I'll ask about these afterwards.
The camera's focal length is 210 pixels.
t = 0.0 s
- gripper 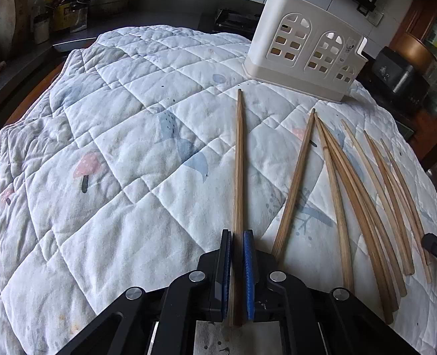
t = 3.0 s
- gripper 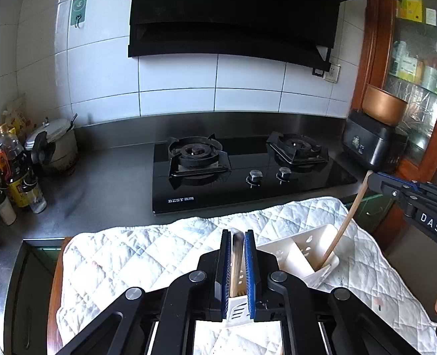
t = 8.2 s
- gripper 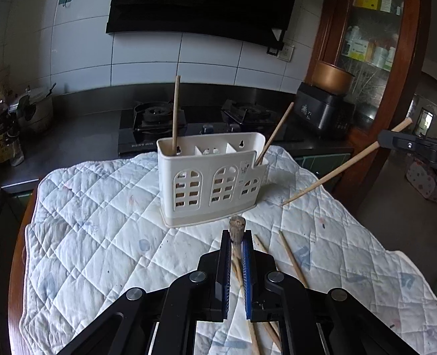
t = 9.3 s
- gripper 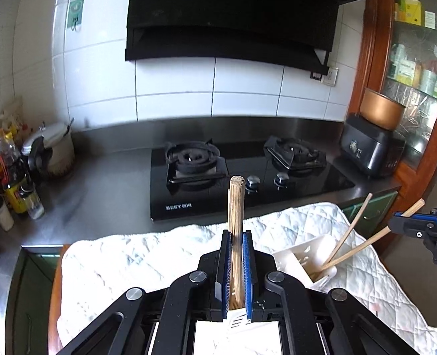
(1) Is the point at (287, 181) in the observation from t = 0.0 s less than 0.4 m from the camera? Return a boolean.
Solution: True
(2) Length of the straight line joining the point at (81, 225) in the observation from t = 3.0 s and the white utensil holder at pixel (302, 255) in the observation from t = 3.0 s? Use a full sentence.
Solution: The Euclidean distance from the point at (81, 225) in the observation from t = 3.0 s to the white utensil holder at pixel (302, 255) in the observation from t = 3.0 s measures 0.537 m.
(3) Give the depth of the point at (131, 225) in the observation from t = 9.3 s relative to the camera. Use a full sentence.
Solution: The distance from the camera to the point at (131, 225) in the observation from t = 9.3 s is 0.500 m.
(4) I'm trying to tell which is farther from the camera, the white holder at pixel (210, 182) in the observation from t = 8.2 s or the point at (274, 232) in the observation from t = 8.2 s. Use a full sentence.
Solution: Of the white holder at pixel (210, 182) in the observation from t = 8.2 s and the point at (274, 232) in the observation from t = 8.2 s, the more distant from the viewpoint is the point at (274, 232) in the observation from t = 8.2 s.
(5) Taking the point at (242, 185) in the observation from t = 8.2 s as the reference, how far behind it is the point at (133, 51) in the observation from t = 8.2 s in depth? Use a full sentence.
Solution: Measured from the camera, the point at (133, 51) in the observation from t = 8.2 s sits behind the point at (242, 185) in the observation from t = 8.2 s by 0.409 m.
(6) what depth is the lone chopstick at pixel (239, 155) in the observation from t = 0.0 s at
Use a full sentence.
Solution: The camera is separated from the lone chopstick at pixel (239, 155) in the observation from t = 0.0 s by 0.170 m.
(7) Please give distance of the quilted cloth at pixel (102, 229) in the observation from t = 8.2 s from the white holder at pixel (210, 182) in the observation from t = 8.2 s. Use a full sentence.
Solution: The quilted cloth at pixel (102, 229) in the observation from t = 8.2 s and the white holder at pixel (210, 182) in the observation from t = 8.2 s sit about 0.220 m from each other.
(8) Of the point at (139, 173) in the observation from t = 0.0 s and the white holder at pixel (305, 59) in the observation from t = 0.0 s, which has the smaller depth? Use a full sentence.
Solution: Of the two, the point at (139, 173) in the observation from t = 0.0 s and the white holder at pixel (305, 59) in the observation from t = 0.0 s, the one nearest the camera is the point at (139, 173) in the observation from t = 0.0 s.
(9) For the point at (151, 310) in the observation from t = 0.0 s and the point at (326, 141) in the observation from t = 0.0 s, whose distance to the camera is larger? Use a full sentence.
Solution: Given the point at (151, 310) in the observation from t = 0.0 s and the point at (326, 141) in the observation from t = 0.0 s, the farther one from the lens is the point at (326, 141) in the observation from t = 0.0 s.
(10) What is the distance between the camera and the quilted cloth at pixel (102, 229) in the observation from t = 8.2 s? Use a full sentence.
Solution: Seen from the camera, the quilted cloth at pixel (102, 229) in the observation from t = 8.2 s lies at a depth of 0.327 m.
